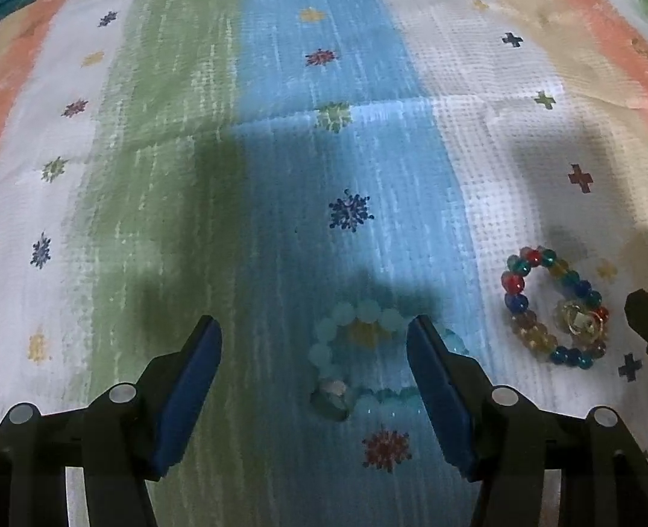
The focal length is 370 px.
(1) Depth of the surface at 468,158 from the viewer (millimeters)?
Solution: 188 mm
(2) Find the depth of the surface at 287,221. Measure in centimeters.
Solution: 18.4 cm
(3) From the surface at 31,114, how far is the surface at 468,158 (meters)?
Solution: 0.330 m
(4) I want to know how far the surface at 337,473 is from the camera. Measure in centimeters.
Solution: 14.7 cm
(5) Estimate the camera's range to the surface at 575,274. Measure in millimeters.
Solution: 166 mm
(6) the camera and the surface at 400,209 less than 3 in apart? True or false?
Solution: false
